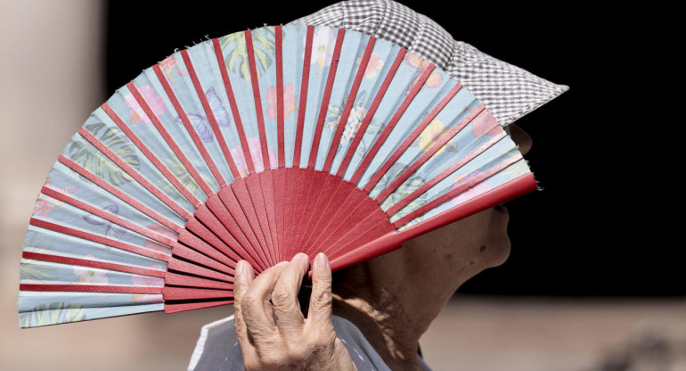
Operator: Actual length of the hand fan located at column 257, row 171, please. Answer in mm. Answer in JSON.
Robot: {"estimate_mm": 390}
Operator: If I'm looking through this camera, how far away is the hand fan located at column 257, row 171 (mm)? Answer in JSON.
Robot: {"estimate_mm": 908}
